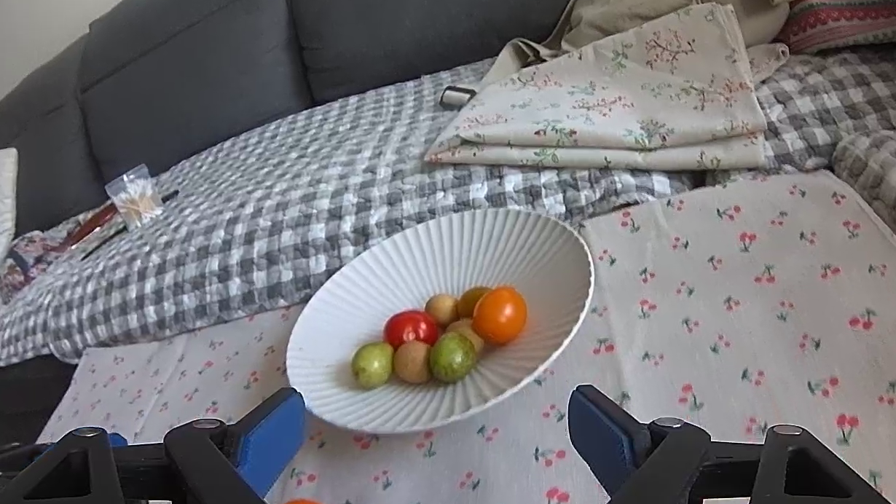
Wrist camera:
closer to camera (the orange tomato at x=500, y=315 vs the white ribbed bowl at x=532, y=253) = the orange tomato
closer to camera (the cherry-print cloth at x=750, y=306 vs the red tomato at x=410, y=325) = the cherry-print cloth
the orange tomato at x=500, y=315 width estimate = 4 centimeters
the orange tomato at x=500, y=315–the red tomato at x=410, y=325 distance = 6 centimeters
